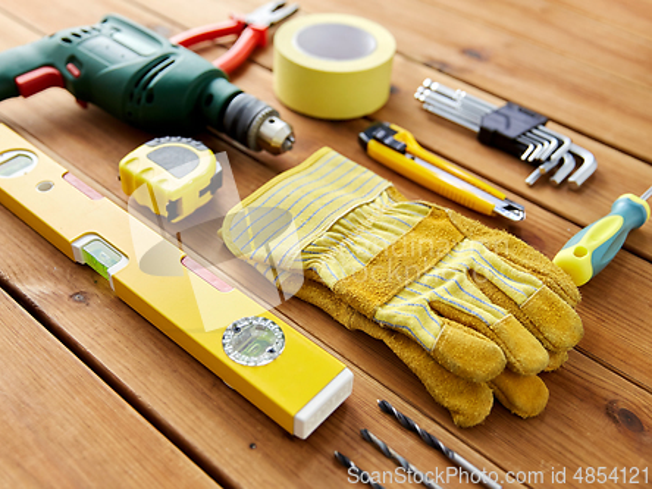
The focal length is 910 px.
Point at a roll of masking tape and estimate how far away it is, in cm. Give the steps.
Pixel: (332, 65)
Edges: (275, 63), (391, 68)
Size in the image = sqrt((391 - 275)**2 + (68 - 63)**2) = 116 px
Real size ~ 10.2 cm
Depth = focal length * real size / size in the image = 910 * 10.2 / 116 = 80.0 cm
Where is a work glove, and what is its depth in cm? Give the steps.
Pixel: (413, 281)
Edges: (254, 193), (560, 363)
Size in the image = sqrt((560 - 254)**2 + (363 - 193)**2) = 350 px
Real size ~ 24.8 cm
Depth = focal length * real size / size in the image = 910 * 24.8 / 350 = 64.5 cm
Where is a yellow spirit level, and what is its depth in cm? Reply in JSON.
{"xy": [169, 292], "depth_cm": 63.1}
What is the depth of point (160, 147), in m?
0.71
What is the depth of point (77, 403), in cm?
60.5
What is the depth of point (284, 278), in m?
0.67
